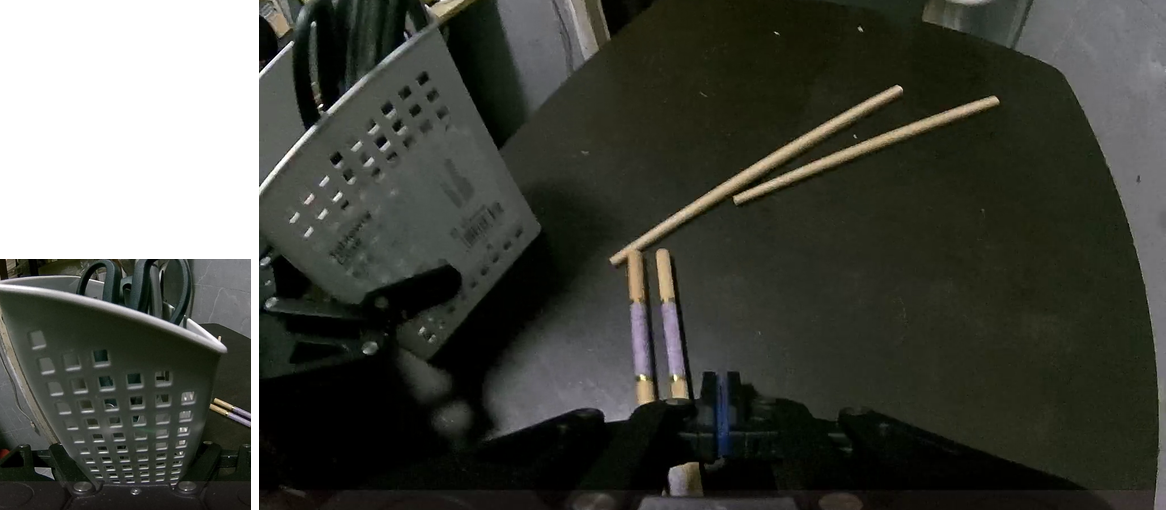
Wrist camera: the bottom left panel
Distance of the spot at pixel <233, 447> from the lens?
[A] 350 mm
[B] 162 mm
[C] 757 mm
B
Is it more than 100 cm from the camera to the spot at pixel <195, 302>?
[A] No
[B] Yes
A
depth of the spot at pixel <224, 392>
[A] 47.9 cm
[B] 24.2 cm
B
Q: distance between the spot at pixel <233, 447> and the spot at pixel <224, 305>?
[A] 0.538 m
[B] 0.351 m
A
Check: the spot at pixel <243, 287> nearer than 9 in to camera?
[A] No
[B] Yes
A
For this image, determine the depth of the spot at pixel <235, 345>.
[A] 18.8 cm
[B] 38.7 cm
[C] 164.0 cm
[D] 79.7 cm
B
